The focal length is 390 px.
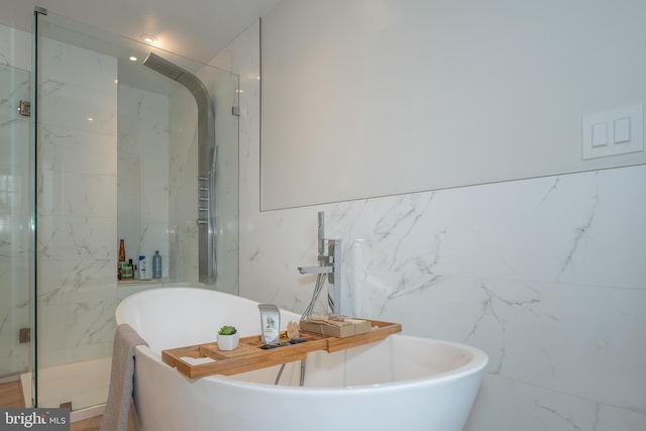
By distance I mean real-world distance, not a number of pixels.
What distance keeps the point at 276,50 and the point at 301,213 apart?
1.04m

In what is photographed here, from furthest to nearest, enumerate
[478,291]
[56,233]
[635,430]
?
[56,233], [478,291], [635,430]

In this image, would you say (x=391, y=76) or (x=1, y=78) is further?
(x=1, y=78)

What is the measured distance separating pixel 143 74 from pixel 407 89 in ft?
5.57

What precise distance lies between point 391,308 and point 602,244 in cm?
77

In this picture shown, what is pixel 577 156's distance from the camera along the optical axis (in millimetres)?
1088

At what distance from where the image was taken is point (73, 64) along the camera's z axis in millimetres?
2074

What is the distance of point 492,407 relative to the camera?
1.24 m

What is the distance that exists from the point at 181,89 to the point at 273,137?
801 mm

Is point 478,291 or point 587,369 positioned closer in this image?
point 587,369

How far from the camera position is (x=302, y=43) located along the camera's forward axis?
2143 millimetres

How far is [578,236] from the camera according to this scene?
1.08 meters

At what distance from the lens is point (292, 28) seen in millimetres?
2227

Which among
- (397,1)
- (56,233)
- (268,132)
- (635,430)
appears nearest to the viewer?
(635,430)

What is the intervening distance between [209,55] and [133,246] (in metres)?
1.56

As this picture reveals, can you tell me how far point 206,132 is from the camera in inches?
103

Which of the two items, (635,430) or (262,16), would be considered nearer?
(635,430)

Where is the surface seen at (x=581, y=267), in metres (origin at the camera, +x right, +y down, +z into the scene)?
(0.71, 0.14, 1.07)

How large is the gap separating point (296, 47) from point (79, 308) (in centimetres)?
184

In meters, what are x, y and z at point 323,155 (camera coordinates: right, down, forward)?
(0.00, -0.30, 1.95)

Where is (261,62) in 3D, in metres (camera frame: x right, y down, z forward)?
(-0.39, -0.97, 2.48)

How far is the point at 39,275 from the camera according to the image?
1.93 meters

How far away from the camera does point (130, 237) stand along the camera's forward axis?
2447mm
